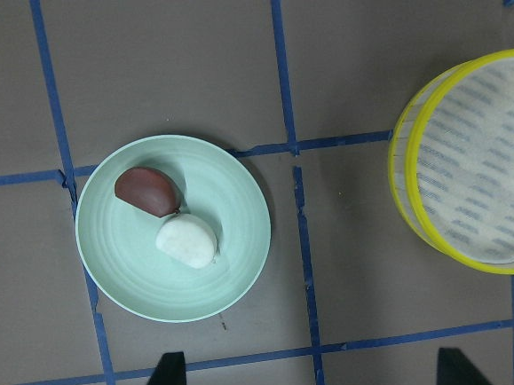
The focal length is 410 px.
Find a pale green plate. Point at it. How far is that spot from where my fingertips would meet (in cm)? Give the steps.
Where the fingertips would meet: pixel (308, 362), depth ≈ 16.0 cm
Pale green plate: pixel (145, 281), depth ≈ 45.7 cm
Ahead = object depth − fingertip depth = 45.7 − 16.0 = 29.7 cm
Right of the fingertips ≈ -15.8 cm
Down from the fingertips ≈ 1.7 cm
Distance = √(ahead² + right² + down²) = √(29.7² + (-15.8)² + 1.7²) = 33.7 cm
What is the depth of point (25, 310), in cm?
46.3
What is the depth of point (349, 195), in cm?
46.1
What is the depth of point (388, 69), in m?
0.44
